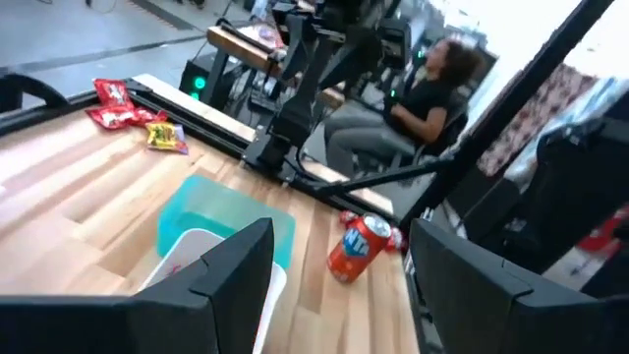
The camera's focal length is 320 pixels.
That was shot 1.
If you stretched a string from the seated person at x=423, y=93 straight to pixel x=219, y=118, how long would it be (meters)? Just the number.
1.569

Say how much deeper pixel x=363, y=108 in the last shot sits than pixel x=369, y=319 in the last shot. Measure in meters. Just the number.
1.675

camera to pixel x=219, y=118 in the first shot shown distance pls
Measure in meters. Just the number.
0.828

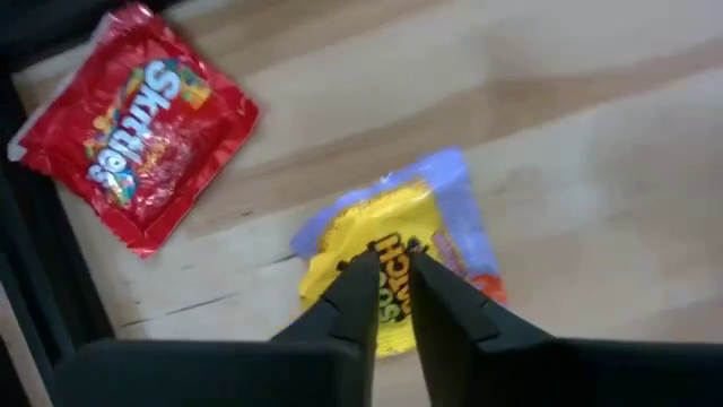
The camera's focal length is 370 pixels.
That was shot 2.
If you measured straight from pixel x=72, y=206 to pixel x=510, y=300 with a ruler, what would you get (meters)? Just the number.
0.195

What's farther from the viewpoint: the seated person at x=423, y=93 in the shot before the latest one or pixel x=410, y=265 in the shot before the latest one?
seated person at x=423, y=93 in the shot before the latest one

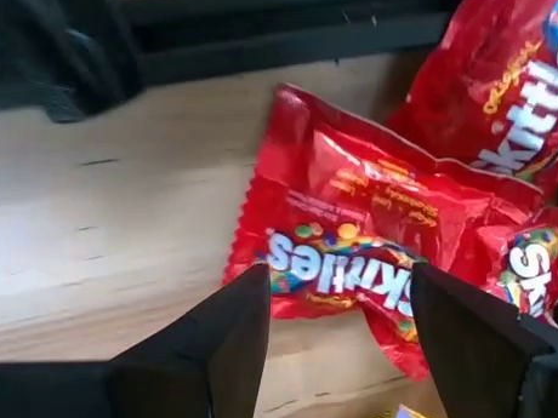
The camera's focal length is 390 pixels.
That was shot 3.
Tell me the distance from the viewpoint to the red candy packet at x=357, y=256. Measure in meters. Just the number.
0.117

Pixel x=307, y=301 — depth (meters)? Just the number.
0.123

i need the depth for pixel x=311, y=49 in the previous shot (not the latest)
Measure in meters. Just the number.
0.148

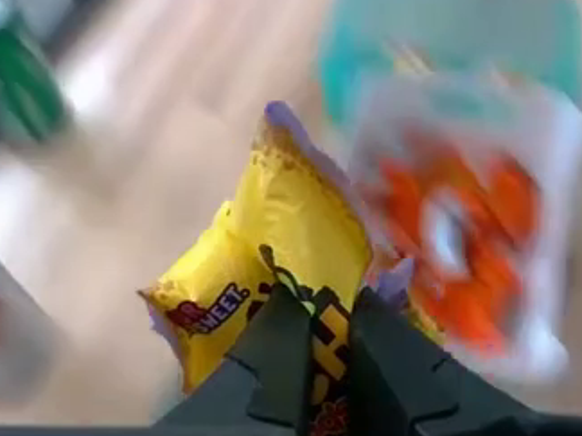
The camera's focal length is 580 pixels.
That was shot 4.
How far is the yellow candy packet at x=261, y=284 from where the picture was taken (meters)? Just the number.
0.103

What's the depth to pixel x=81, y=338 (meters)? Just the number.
0.385

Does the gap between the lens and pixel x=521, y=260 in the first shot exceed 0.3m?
Yep.

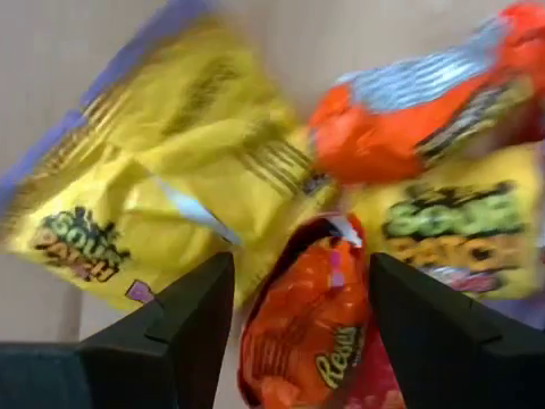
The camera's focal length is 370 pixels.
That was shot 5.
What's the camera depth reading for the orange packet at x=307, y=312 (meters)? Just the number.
0.106

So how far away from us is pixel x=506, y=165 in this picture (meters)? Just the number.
0.107

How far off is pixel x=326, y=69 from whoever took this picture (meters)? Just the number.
0.113

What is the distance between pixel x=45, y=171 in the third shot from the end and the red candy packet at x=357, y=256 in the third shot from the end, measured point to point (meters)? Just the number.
0.092

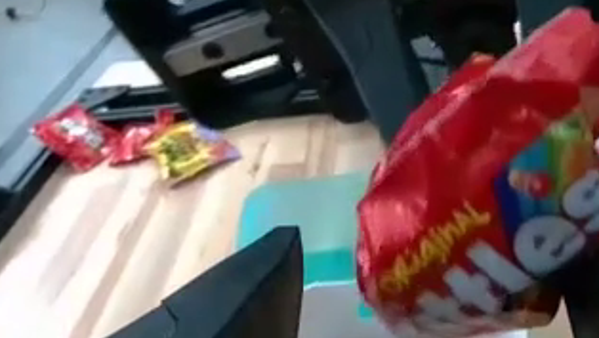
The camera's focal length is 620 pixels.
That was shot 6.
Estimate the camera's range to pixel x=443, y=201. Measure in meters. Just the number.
0.090

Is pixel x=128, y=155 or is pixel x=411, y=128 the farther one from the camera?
pixel x=128, y=155

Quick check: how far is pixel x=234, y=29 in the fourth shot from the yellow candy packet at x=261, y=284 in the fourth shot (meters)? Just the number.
0.505

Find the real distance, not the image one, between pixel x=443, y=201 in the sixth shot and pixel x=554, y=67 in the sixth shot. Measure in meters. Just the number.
0.025

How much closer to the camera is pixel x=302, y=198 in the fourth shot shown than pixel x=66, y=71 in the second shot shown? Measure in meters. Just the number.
0.049

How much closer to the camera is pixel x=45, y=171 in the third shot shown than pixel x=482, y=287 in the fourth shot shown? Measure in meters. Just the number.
0.237

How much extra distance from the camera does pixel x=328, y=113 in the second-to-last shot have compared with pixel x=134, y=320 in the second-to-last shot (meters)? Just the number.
0.040

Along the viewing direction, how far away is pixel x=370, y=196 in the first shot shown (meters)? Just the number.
0.894

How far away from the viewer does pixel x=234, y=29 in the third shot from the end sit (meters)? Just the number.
0.566

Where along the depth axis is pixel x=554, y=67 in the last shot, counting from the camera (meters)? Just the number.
0.083

